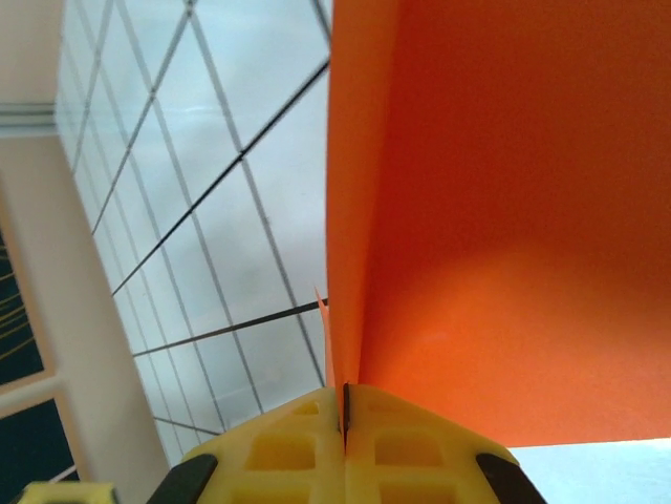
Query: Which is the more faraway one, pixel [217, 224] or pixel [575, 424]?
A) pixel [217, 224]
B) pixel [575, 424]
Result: A)
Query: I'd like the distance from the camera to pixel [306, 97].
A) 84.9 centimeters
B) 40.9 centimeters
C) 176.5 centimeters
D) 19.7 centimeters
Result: D)
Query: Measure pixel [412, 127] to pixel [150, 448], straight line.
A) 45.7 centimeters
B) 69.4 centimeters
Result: B)
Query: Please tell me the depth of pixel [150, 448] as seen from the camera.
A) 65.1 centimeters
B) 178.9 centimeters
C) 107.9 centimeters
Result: A)
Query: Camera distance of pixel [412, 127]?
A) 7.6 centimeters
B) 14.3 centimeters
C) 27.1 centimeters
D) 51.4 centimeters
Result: B)
